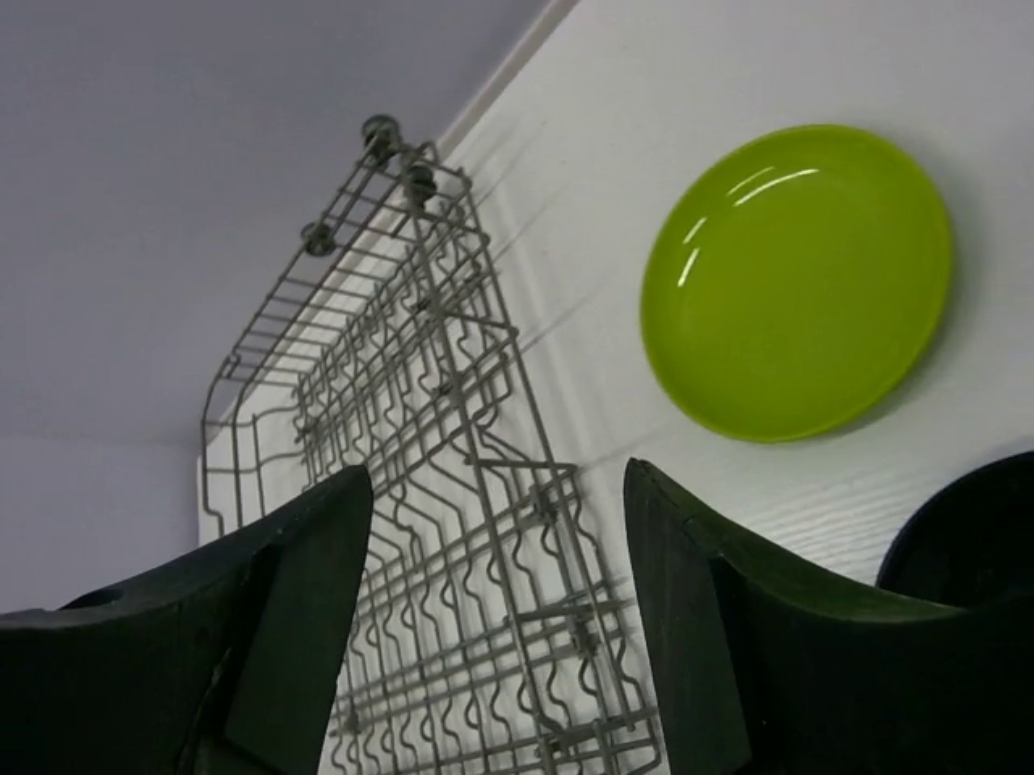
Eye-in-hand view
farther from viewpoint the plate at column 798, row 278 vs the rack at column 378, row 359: rack
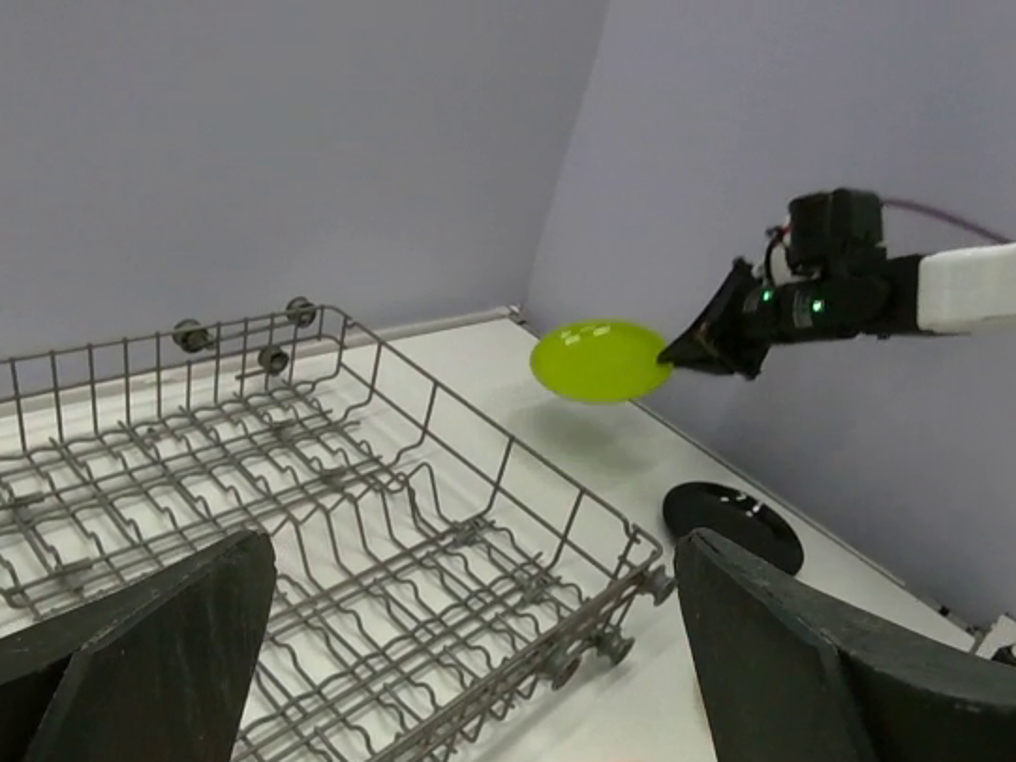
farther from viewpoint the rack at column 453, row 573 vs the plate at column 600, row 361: plate
